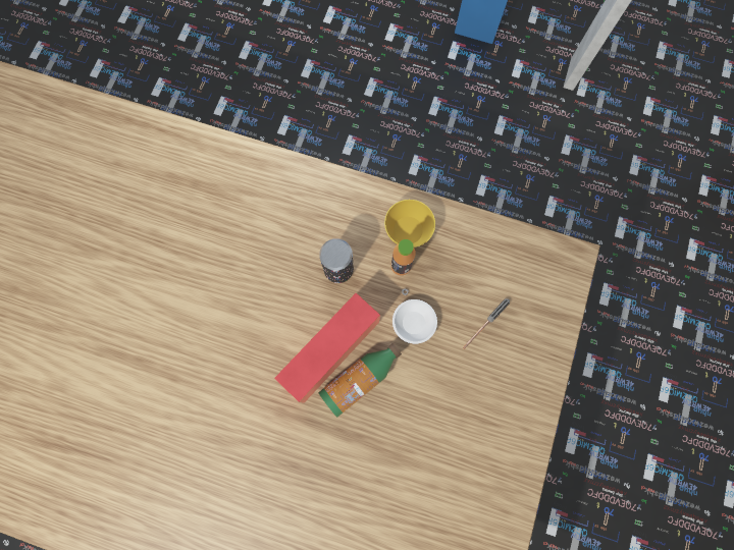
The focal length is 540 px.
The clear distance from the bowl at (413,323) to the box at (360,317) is 0.028 metres.
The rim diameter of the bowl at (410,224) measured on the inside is 0.106 metres.
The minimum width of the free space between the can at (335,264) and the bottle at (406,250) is 0.083 metres.
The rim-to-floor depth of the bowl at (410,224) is 0.048 metres.
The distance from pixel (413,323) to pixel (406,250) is 0.187 metres.
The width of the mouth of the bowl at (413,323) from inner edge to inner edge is 0.086 metres.
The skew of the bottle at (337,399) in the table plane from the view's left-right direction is 39 deg.
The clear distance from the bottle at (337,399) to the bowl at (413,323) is 0.020 metres.
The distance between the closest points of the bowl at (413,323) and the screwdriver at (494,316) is 0.070 metres.
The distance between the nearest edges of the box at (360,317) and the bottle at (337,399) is 0.009 metres.
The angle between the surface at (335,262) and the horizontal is 2 deg.
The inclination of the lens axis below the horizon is 76 deg.
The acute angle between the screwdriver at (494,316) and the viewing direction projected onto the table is 44 deg.
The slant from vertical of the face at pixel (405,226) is 90 deg.
